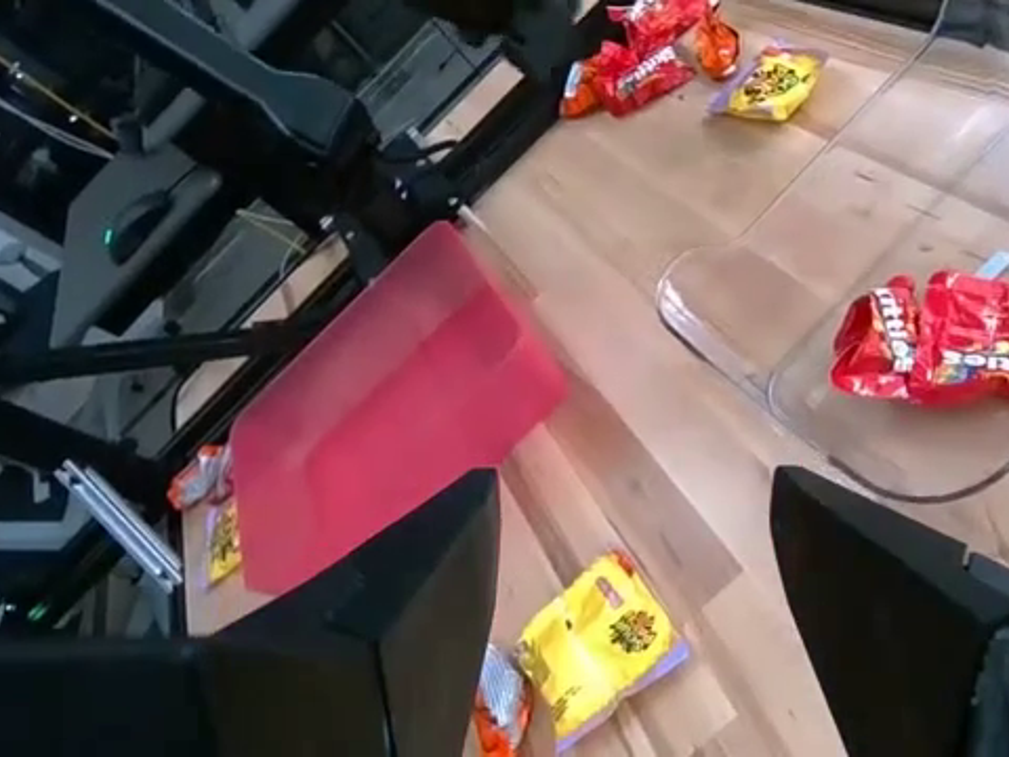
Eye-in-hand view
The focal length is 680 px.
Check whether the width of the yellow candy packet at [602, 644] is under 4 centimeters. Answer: no
